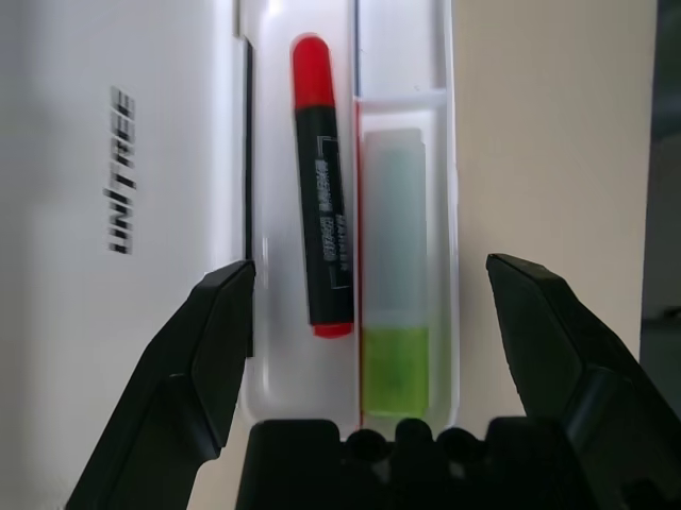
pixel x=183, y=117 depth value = 158 millimetres
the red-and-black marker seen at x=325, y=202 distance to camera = 164 millimetres
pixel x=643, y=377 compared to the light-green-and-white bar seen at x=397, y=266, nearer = Pixel x=643, y=377
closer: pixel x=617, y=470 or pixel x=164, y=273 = Pixel x=617, y=470
